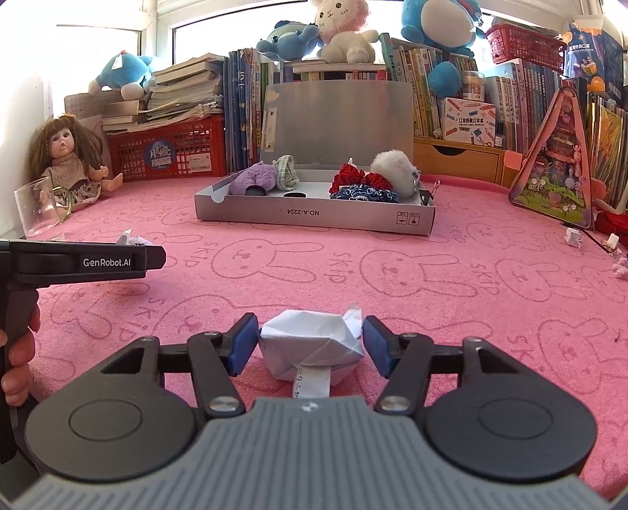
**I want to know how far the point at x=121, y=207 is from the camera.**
17.9in

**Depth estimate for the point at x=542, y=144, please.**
14.3in

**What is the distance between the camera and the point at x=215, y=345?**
3.7in

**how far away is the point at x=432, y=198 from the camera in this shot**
13.3in

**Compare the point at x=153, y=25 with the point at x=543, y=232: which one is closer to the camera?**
the point at x=543, y=232

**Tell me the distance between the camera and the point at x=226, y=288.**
9.2in

